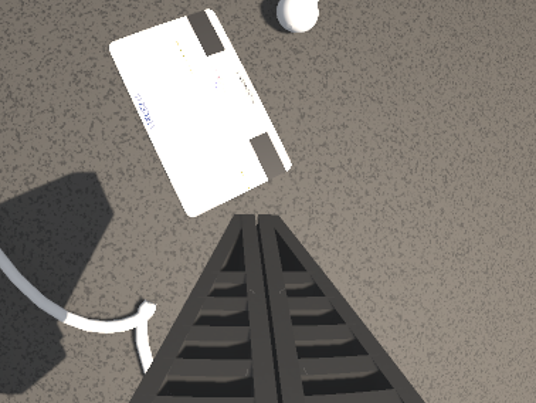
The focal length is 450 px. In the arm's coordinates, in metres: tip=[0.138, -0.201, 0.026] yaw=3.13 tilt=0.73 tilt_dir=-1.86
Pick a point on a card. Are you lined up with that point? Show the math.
Card: pixel (199, 109)
Spot straight below the gripper: (190, 245)
Error right in the picture: about 0.002 m
Error up in the picture: about 0.059 m
Picture right, in the arm's axes = (cos(yaw), sin(yaw)) = (cos(3.13), sin(3.13)) = (-1.000, 0.012)
Picture up, in the arm's axes = (-sin(yaw), cos(yaw)) = (-0.012, -1.000)
Move = error right * picture right + error up * picture up = 0.002 * (-1.000, 0.012) + 0.059 * (-0.012, -1.000) = (-0.003, -0.059) m
New position = tip + move = (0.138, -0.201) + (-0.003, -0.059) = (0.135, -0.260) m
Length of the move = sqrt((-0.003)^2 + (-0.059)^2) = 0.059 m
Lined up (within 0.02 m)? 0.059 >= 0.02, so no
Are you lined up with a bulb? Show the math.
Bulb: pixel (301, 4)
Spot straight below the gripper: (190, 245)
Error right in the picture: about 0.045 m
Error up in the picture: about 0.111 m
Picture right, in the arm's axes = (cos(yaw), sin(yaw)) = (cos(3.13), sin(3.13)) = (-1.000, 0.012)
Picture up, in the arm's axes = (-sin(yaw), cos(yaw)) = (-0.012, -1.000)
Move = error right * picture right + error up * picture up = 0.045 * (-1.000, 0.012) + 0.111 * (-0.012, -1.000) = (-0.046, -0.110) m
New position = tip + move = (0.138, -0.201) + (-0.046, -0.110) = (0.092, -0.311) m
Length of the move = sqrt((-0.046)^2 + (-0.110)^2) = 0.119 m
Lined up (within 0.02 m)? 0.119 >= 0.02, so no
